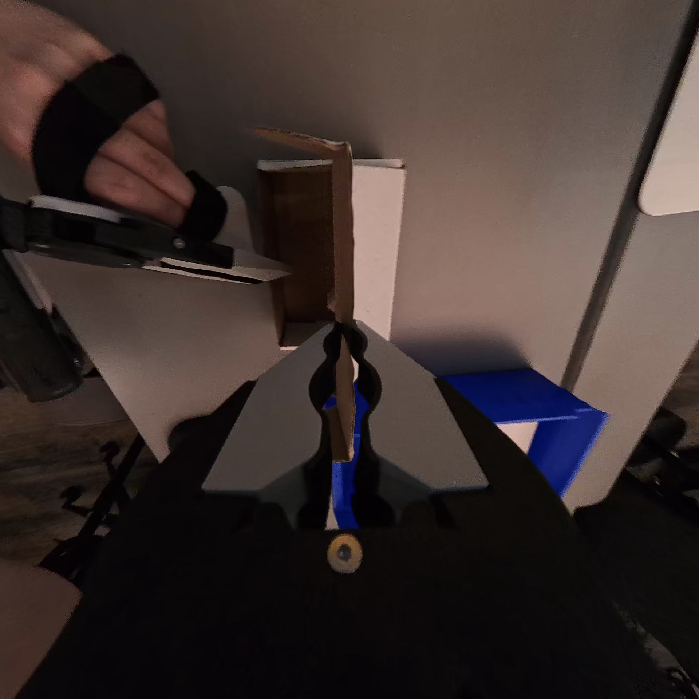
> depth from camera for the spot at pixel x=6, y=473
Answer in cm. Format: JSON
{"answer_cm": 133.3}
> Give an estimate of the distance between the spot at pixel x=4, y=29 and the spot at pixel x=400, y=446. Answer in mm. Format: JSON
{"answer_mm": 247}
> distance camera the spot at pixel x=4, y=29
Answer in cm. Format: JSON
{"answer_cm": 13.3}
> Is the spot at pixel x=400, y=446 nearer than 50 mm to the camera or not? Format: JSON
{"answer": false}
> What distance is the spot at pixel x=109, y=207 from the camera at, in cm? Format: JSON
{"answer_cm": 15.7}
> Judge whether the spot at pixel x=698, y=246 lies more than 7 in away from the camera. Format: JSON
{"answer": true}
